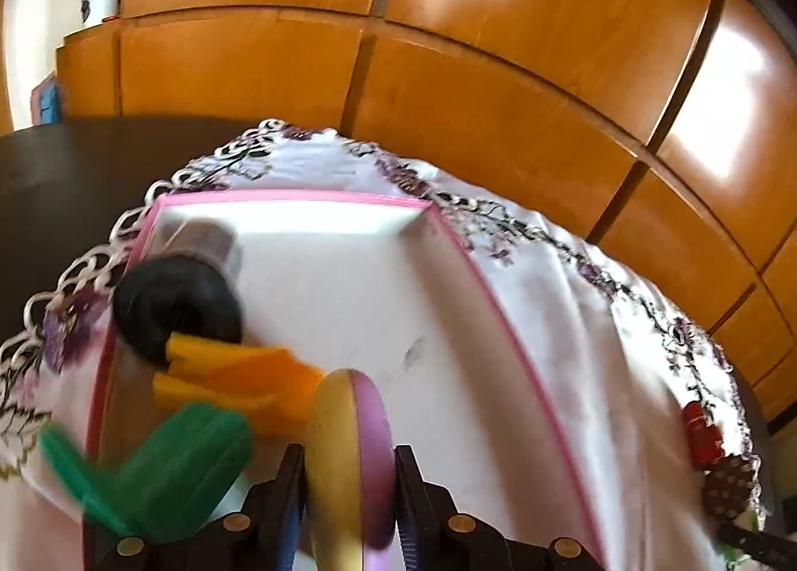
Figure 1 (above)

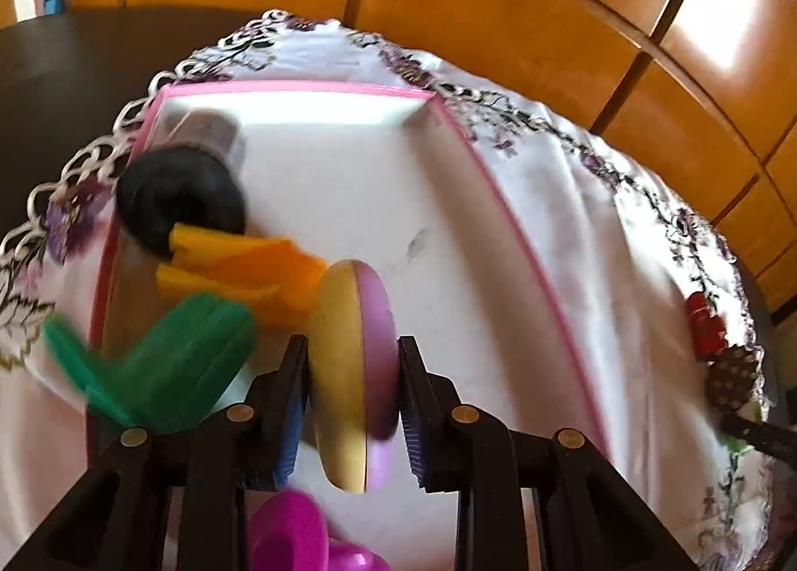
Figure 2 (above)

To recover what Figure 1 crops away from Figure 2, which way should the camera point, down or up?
down
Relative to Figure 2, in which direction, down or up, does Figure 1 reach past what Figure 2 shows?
up
